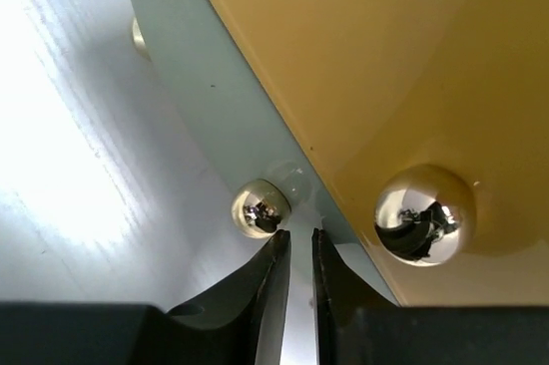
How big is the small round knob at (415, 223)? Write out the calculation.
Real size ≈ 2.1 cm
Edges: (389, 250), (460, 180)
Size in the image = √((460 - 389)² + (250 - 180)²) = 100 px
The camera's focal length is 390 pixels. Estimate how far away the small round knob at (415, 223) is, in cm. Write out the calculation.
Distance = focal length × real size / size in the image = 390 × 2.1 / 100 = 8.2 cm
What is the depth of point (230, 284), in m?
0.091
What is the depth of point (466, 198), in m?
0.081
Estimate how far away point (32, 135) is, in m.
0.155
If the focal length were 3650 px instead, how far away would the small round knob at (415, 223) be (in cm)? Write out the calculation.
Distance = focal length × real size / size in the image = 3650 × 2.1 / 100 = 76.7 cm
